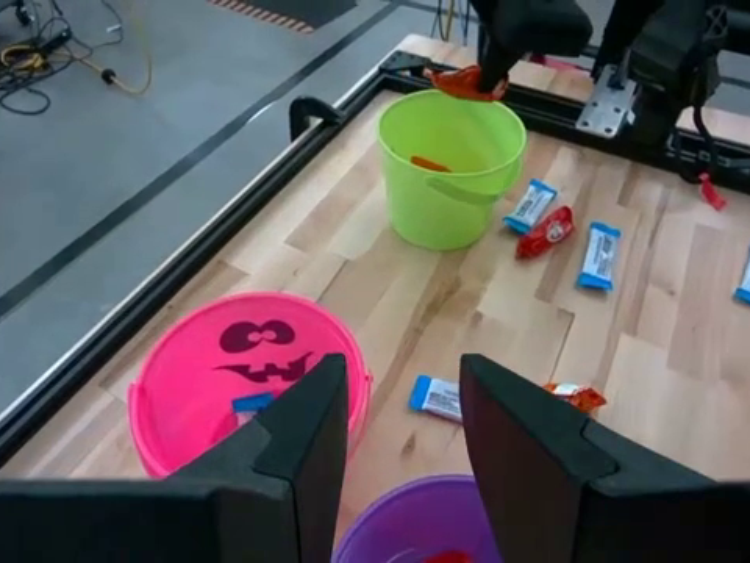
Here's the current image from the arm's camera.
(1) Which of right or left would make the claim 'the pink cup at (241,349) isn't on the gripper's ___' the truth, judging by the camera view?
Solution: Right
(2) To list the pink cup at (241,349) after the purple cup at (425,518) when naming things across the image from one edge to the other, which edge, left or right, do you begin at?
Solution: Right
(3) Reading the photo as a north-up map, which of the purple cup at (425,518) or the pink cup at (241,349) would you reach first when walking in from its northern edge?
Solution: The pink cup
